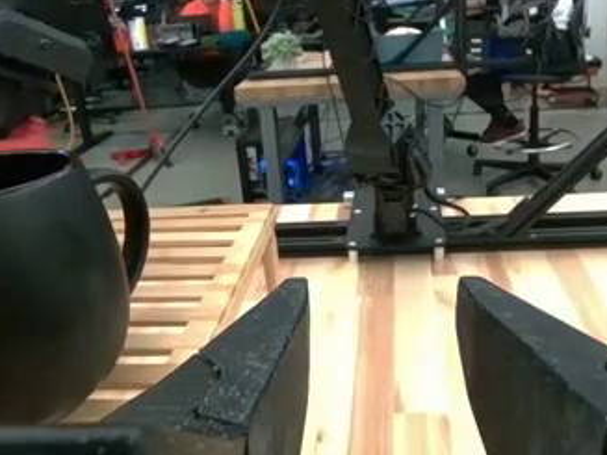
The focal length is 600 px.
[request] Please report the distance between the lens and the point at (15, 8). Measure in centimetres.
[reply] approx. 36.1 cm
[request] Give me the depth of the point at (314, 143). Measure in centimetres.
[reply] approx. 332.7 cm
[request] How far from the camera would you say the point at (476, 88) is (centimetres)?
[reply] approx. 330.4 cm
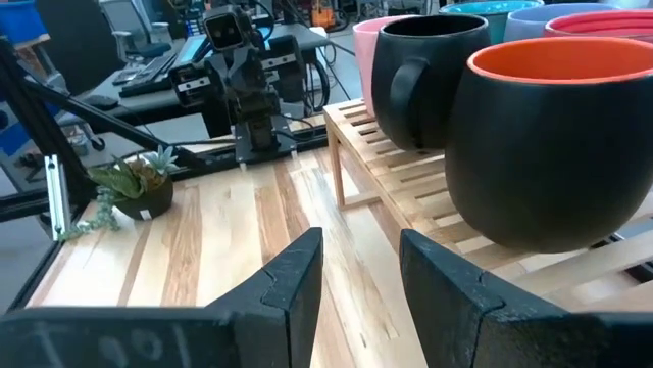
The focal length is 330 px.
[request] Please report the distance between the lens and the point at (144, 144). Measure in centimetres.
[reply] approx. 63.5 cm
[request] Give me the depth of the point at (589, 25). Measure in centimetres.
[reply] approx. 25.3 cm
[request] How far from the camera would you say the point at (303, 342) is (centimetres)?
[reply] approx. 7.7 cm
